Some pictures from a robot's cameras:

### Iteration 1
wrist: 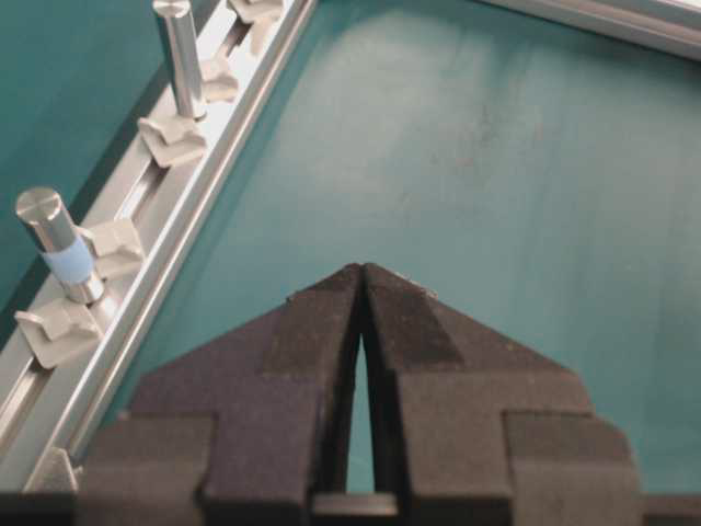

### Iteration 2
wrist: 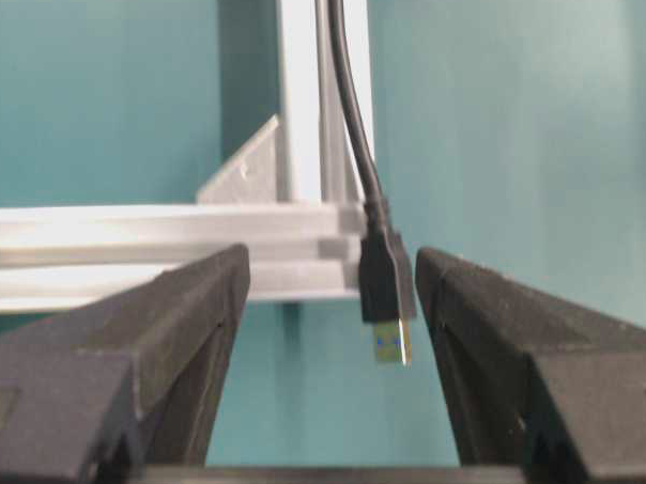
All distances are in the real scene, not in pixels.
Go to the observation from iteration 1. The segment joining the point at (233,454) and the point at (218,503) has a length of 0.006 m.
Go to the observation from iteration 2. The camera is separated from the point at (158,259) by 0.216 m.
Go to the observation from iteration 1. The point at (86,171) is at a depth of 0.284 m.
